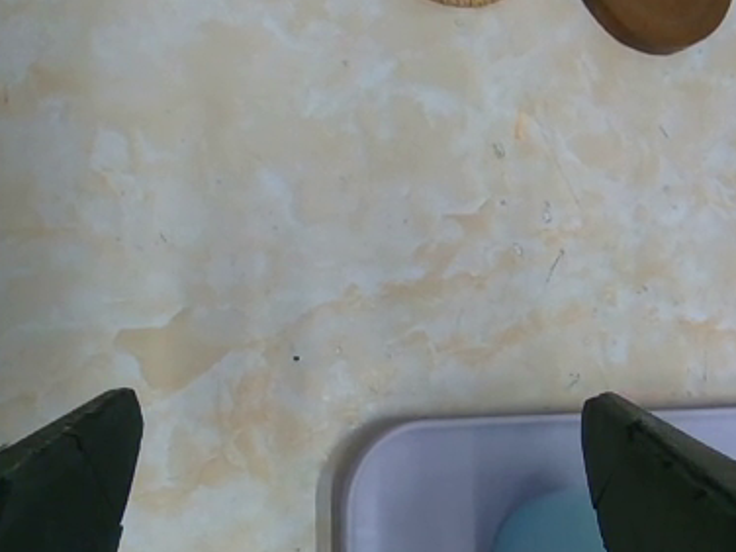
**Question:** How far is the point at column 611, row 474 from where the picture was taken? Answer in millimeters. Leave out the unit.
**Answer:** 131

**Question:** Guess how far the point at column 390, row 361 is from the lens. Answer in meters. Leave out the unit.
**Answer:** 0.327

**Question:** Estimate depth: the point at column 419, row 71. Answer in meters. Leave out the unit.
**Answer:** 0.350

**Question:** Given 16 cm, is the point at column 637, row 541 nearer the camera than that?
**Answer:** Yep.

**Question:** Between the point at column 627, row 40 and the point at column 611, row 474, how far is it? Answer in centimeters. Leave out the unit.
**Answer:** 32.3

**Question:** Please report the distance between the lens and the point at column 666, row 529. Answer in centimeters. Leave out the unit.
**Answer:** 10.7

